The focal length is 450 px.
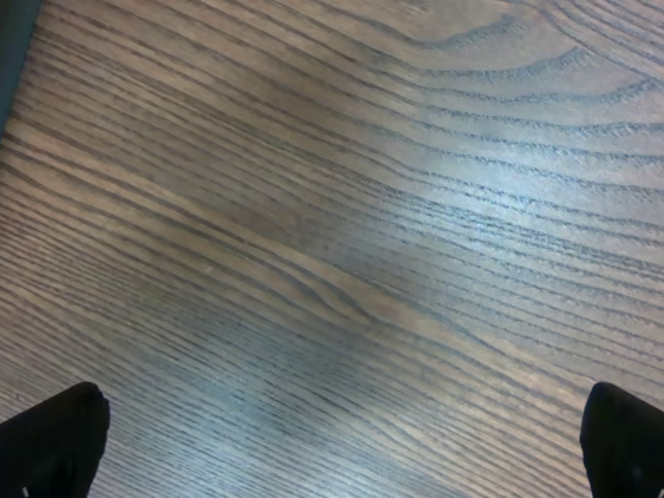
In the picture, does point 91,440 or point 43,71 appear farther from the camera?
point 43,71

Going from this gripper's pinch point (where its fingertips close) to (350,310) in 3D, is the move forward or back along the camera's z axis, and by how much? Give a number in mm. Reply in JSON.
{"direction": "forward", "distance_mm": 101}

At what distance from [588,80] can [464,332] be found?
115 millimetres

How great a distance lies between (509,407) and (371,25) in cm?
17.3

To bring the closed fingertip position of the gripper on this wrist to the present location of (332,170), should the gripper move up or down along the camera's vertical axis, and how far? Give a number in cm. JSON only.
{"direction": "up", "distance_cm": 6.7}

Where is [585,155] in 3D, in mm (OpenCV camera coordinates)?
(104, -38, 182)

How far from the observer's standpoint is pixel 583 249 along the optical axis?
0.187 metres

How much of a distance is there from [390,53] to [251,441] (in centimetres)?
18.1

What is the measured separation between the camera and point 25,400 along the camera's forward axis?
0.693 feet

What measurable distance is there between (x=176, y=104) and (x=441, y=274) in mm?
134

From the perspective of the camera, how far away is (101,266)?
0.658 ft

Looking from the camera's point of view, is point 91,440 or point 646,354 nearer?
point 91,440

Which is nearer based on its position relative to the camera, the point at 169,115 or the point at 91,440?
the point at 91,440

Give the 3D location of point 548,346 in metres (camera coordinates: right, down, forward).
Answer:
(0.094, 0.042, 0.193)

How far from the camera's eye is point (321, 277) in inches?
7.69

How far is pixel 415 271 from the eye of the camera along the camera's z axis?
0.192 meters

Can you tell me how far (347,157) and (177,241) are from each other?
82mm

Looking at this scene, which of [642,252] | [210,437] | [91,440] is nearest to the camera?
[91,440]

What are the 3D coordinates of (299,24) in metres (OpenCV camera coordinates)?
(-0.013, -0.091, 0.182)

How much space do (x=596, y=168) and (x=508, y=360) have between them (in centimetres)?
8.9

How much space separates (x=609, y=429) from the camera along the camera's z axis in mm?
78

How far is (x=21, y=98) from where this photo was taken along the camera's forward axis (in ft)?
0.633

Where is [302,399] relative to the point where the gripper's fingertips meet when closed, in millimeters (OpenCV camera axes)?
(-13, 34, 108)

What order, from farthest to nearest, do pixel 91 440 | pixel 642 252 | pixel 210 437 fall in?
pixel 210 437
pixel 642 252
pixel 91 440

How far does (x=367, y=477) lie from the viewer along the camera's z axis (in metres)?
0.206

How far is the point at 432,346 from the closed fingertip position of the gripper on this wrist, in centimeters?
11.1

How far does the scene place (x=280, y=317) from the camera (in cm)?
19.9
